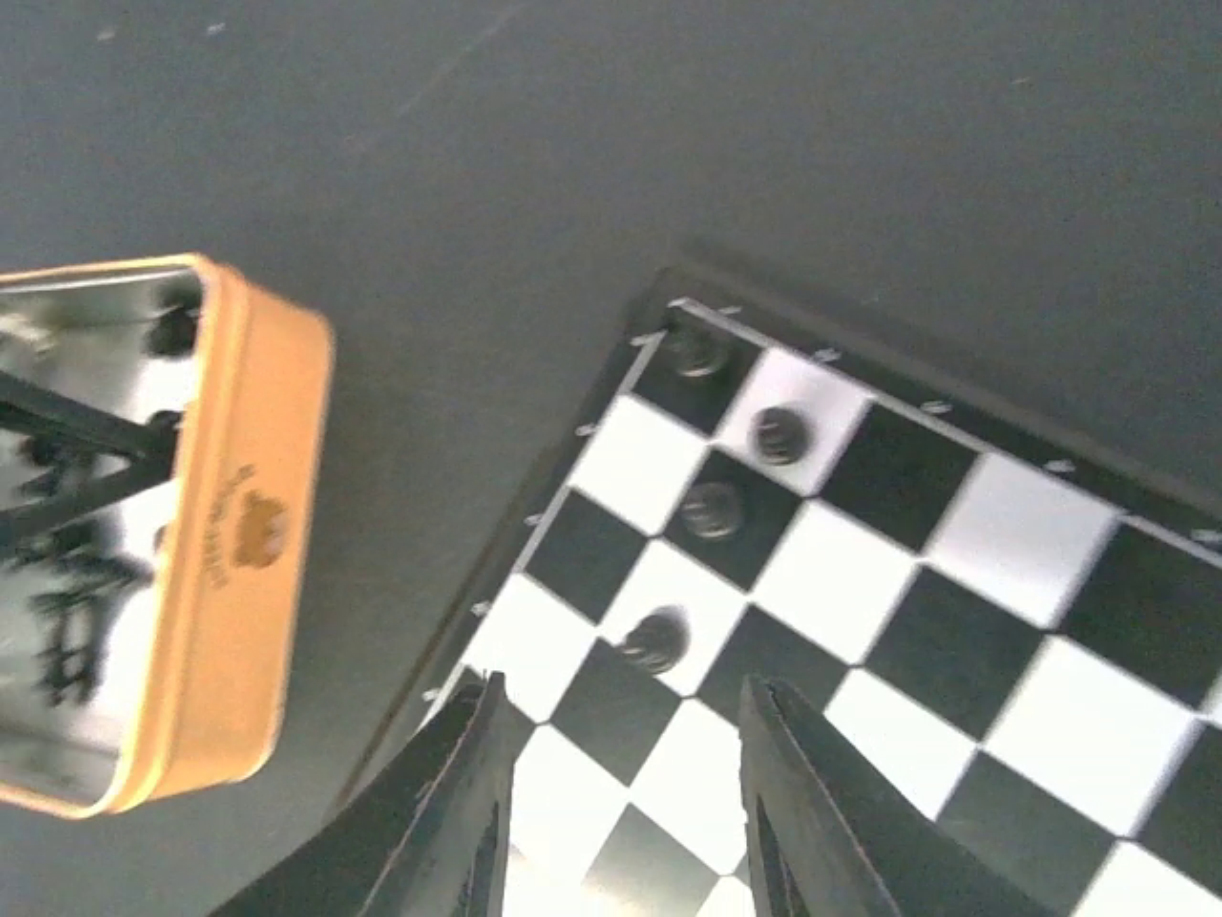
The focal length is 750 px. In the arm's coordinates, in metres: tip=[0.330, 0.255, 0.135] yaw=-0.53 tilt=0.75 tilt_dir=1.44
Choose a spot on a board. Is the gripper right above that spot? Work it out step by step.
Board: pixel (990, 597)
Where the gripper would land: (772, 672)
Offset right in the picture ~ 0.056 m
Offset up in the picture ~ 0.020 m
Picture right, in the arm's axes = (cos(yaw), sin(yaw)) = (cos(-0.53), sin(-0.53)) = (0.863, -0.506)
Picture up, in the arm's axes = (-sin(yaw), cos(yaw)) = (0.506, 0.863)
Move = offset right * picture right + offset up * picture up = 0.056 * (0.863, -0.506) + 0.020 * (0.506, 0.863) = (0.058, -0.011) m
Goal = tip + move = (0.330, 0.255) + (0.058, -0.011) = (0.388, 0.244) m
Distance to move = sqrt(0.058**2 + (-0.011)**2) = 0.059 m
Lined up (within 0.02 m)? 0.059 >= 0.02, so no
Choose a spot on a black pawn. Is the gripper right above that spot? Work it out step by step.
Black pawn: pixel (778, 428)
Where the gripper would land: (772, 672)
Offset right in the picture ~ 0.007 m
Offset up in the picture ~ 0.065 m
Picture right, in the arm's axes = (cos(yaw), sin(yaw)) = (cos(-0.53), sin(-0.53)) = (0.863, -0.506)
Picture up, in the arm's axes = (-sin(yaw), cos(yaw)) = (0.506, 0.863)
Move = offset right * picture right + offset up * picture up = 0.007 * (0.863, -0.506) + 0.065 * (0.506, 0.863) = (0.039, 0.053) m
Goal = tip + move = (0.330, 0.255) + (0.039, 0.053) = (0.369, 0.308) m
Distance to move = sqrt(0.039**2 + 0.053**2) = 0.066 m
Lined up (within 0.02 m)? 0.066 >= 0.02, so no
